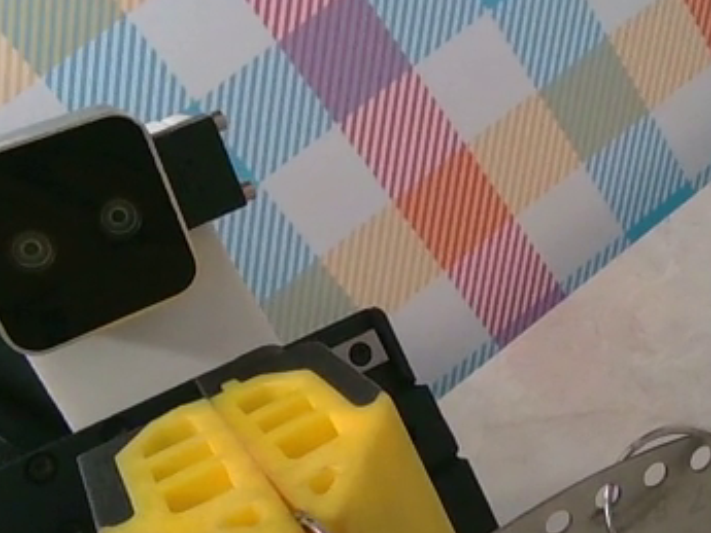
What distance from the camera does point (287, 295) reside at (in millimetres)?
759

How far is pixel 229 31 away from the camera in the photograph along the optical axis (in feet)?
2.316

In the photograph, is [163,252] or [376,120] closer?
[163,252]

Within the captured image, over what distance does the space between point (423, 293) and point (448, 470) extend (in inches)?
23.48

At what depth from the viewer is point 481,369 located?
74.1cm

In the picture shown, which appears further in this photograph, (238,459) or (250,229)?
(250,229)

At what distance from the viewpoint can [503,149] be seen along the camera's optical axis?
2.530 ft

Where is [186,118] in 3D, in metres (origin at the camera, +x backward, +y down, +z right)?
(-0.182, -0.032, -0.037)

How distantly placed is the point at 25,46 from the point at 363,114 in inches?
11.07

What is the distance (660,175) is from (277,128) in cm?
39.0

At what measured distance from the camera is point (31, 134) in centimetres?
16.5

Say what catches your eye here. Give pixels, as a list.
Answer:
- thin silvery wire keyring (316, 531)

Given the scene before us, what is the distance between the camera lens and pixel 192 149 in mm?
181

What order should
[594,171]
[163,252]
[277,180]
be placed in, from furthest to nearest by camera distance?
[594,171] > [277,180] > [163,252]

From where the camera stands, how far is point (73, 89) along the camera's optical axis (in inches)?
27.28

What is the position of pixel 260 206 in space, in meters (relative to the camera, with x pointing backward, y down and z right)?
(-0.739, -0.053, -0.083)

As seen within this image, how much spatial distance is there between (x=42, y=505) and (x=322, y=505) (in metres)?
0.080

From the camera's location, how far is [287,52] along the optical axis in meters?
0.717
